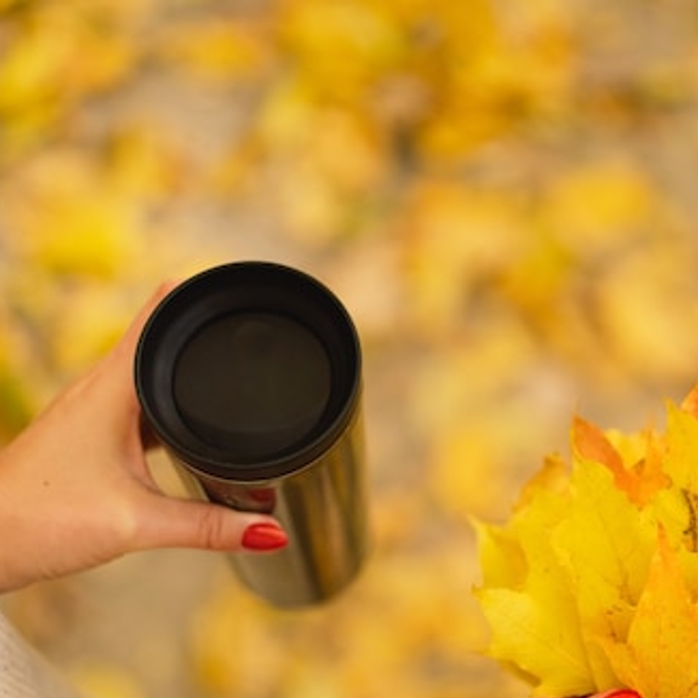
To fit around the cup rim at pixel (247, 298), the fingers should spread 8 cm.
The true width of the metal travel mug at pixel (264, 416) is 7 cm.
